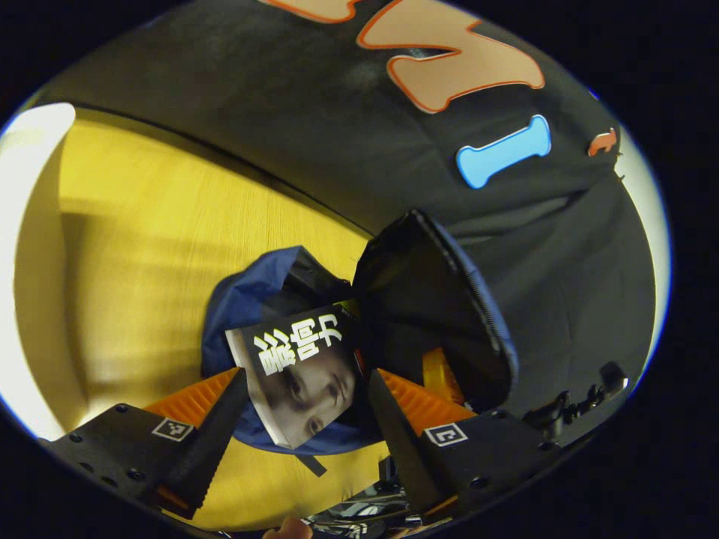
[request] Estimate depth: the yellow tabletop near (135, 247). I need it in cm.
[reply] 20.2 cm.
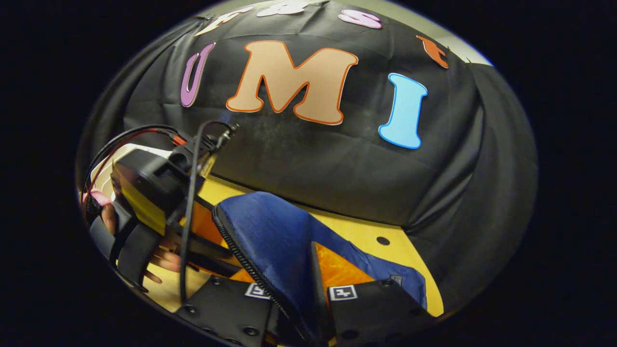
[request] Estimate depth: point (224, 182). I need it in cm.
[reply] 56.0 cm.
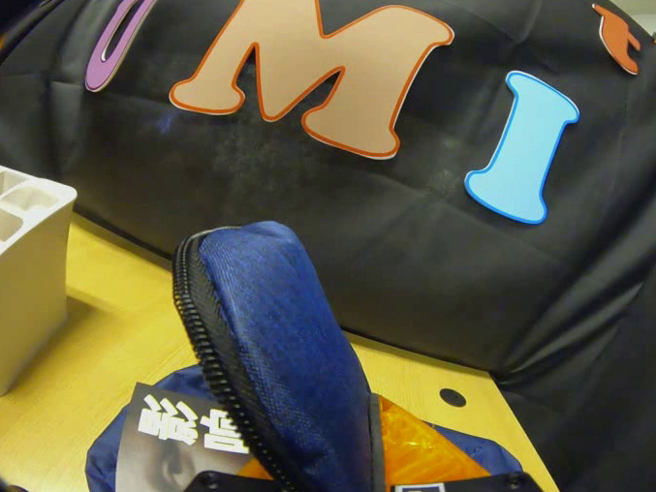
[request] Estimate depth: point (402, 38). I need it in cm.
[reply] 35.9 cm.
